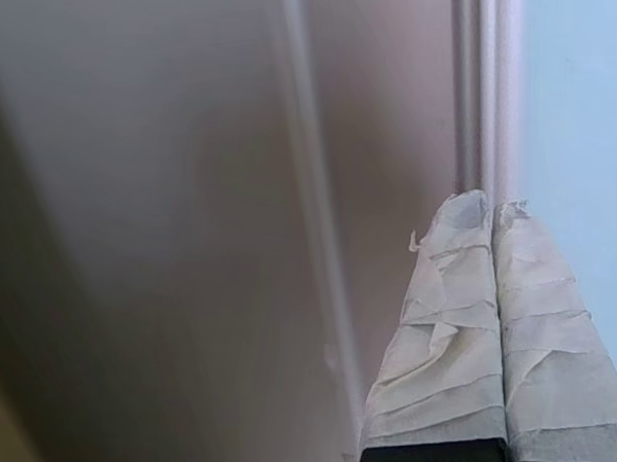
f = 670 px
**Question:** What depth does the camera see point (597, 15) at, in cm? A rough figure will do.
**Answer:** 22 cm

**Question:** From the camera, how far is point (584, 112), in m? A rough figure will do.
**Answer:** 0.24 m

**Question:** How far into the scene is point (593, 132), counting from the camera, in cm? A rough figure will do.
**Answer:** 25 cm

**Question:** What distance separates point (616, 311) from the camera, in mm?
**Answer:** 286 mm

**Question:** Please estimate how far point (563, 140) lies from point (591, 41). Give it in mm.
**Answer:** 39 mm

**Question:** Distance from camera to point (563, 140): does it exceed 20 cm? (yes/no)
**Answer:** yes

